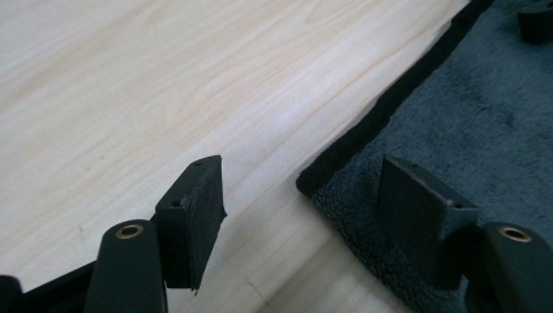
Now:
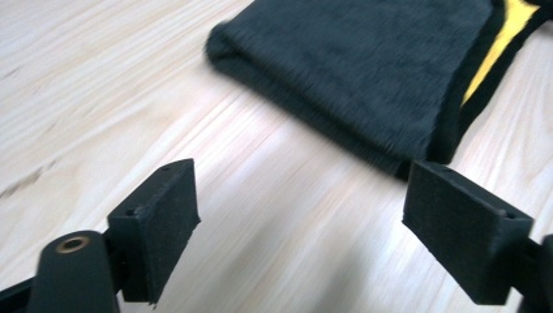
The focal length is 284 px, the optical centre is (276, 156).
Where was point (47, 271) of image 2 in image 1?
on the gripper
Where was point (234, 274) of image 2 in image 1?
out of view
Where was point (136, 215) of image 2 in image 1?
on the gripper
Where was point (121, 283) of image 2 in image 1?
on the gripper
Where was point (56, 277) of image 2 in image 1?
on the gripper
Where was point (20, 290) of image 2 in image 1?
on the gripper
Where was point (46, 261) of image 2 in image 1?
on the gripper
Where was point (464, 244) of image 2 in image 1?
on the gripper
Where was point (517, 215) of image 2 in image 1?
on the gripper
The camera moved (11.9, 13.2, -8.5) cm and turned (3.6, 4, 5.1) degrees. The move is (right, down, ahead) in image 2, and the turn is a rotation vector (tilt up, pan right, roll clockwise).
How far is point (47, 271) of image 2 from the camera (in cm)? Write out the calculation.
In image 1: it moves with the camera, so can't triangulate
Depth by eye ~ 5.2 cm
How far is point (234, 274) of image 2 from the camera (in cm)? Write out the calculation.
In image 1: out of view, so can't triangulate
Depth by eye ~ 12.2 cm
